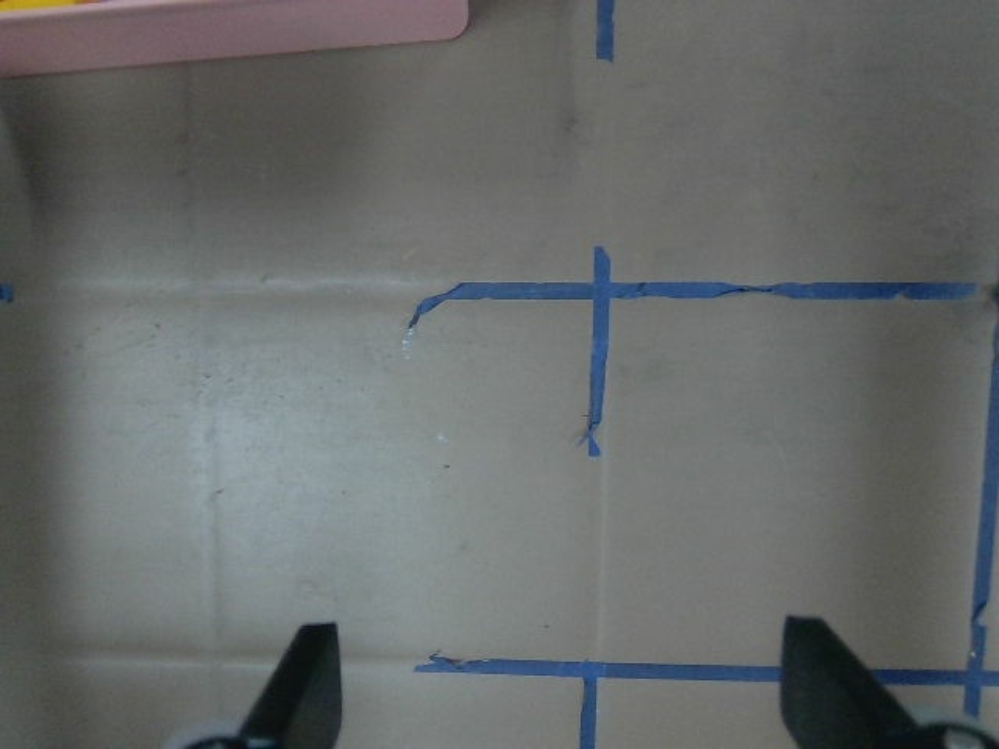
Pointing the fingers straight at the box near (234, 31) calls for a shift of 155 mm to the left and 215 mm up.
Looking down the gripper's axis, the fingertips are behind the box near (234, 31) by 242 mm.
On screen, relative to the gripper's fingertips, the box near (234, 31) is higher.
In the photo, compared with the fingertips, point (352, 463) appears higher.
